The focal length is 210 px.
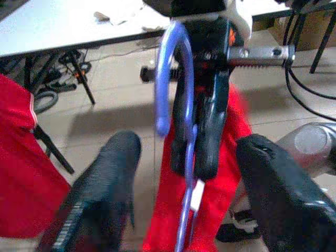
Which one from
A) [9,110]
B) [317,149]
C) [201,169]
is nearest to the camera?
[201,169]

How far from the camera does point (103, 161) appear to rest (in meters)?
0.075

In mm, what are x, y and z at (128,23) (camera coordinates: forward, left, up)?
(660, 128, 316)

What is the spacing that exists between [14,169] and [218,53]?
72.0 cm

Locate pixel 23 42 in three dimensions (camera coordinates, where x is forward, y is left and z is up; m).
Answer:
(0.681, 0.468, 0.268)

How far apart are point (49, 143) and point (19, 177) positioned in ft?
0.956

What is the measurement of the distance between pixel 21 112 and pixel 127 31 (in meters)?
0.379

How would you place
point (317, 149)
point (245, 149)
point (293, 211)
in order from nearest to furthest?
point (293, 211), point (245, 149), point (317, 149)

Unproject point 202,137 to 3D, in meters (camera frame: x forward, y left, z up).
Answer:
(0.136, -0.020, -0.008)

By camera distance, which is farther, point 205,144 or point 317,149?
point 317,149

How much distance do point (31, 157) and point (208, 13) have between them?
28.32 inches

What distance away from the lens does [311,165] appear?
1.105 feet

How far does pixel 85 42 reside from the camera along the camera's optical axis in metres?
0.615

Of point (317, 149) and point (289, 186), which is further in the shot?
point (317, 149)

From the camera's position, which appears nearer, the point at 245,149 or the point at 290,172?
the point at 290,172

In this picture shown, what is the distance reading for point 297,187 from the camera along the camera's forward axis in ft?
0.207

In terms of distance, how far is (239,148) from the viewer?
99 mm

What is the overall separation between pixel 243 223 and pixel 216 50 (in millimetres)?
576

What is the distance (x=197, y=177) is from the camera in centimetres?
13.6

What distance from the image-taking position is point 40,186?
717 millimetres

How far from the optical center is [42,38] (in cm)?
67.9

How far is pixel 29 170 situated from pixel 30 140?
98 mm

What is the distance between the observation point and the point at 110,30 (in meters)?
0.646
